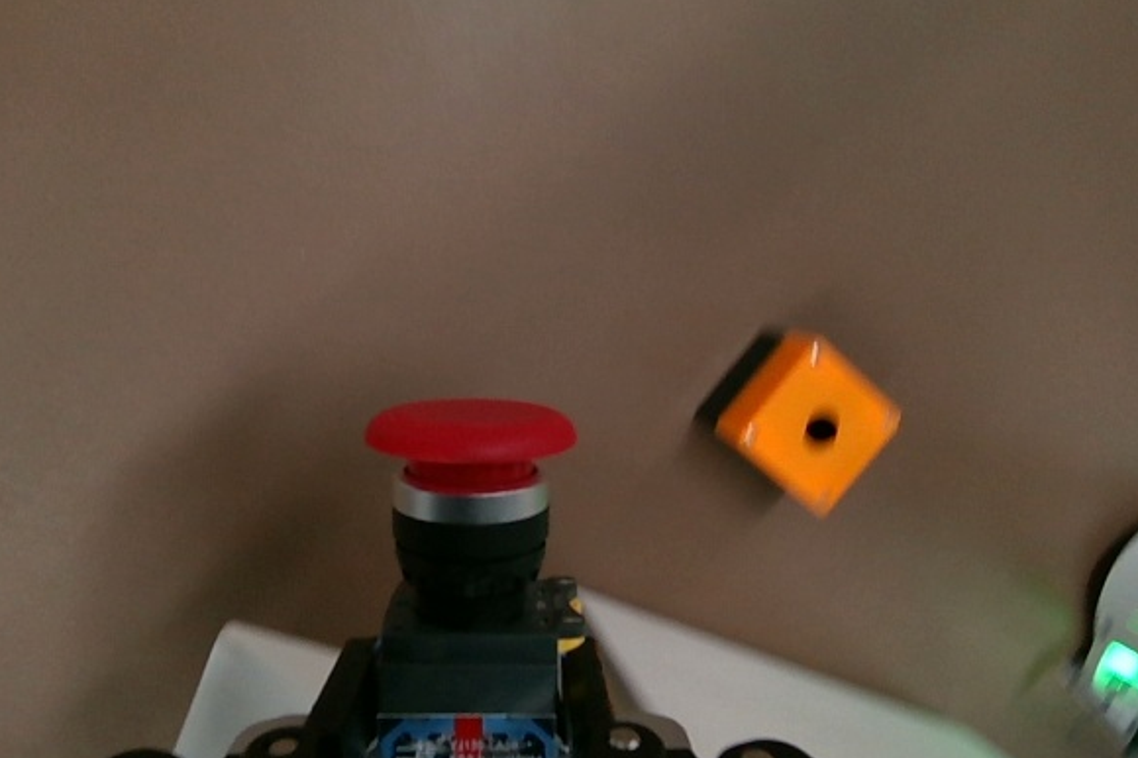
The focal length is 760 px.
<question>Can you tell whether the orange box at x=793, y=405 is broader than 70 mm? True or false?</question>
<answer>true</answer>
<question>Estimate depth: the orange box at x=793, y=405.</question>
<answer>The depth is 43.0 cm.</answer>
